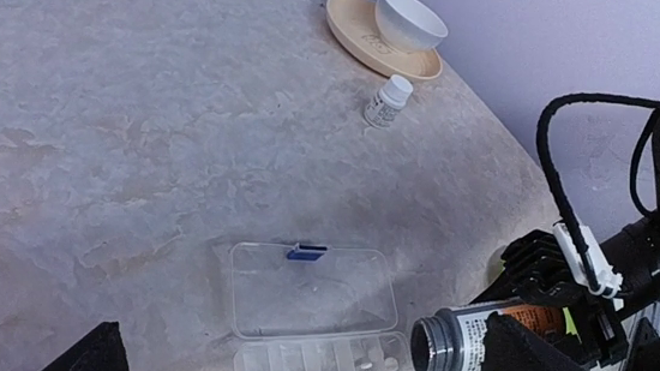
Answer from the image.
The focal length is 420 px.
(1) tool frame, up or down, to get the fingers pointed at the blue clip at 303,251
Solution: Down
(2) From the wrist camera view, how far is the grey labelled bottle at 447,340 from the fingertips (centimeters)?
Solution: About 18 centimeters
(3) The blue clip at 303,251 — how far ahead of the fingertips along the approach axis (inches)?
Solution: About 7 inches
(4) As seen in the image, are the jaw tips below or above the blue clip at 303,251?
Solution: Below
